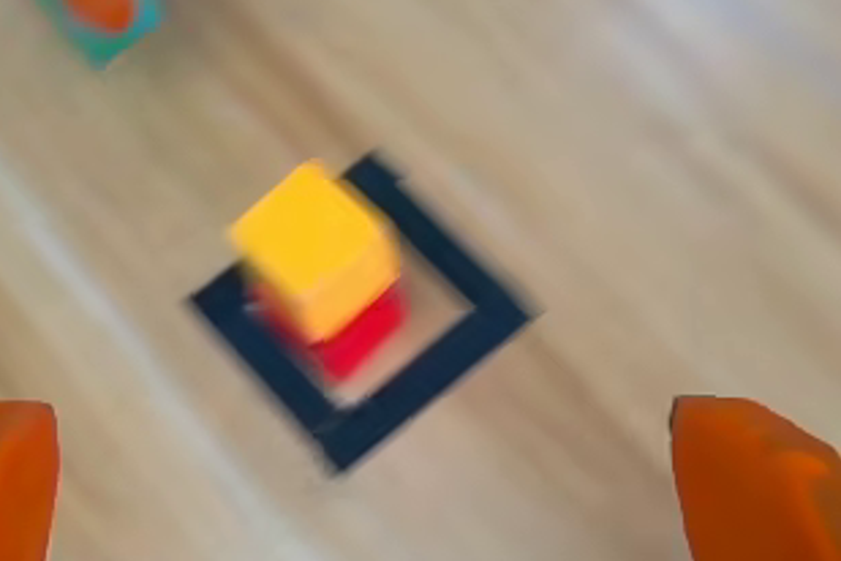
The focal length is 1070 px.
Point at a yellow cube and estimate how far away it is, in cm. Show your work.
Pixel: (314, 243)
Endpoints: (268, 193), (365, 307)
Size in the image = √((365 − 268)² + (307 − 193)²) = 150 px
Real size ≈ 5.3 cm
Depth = focal length × real size / size in the image = 1070 × 5.3 / 150 = 37.8 cm
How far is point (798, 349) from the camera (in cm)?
39.9
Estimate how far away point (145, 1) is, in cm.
48.1
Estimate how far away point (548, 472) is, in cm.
40.0
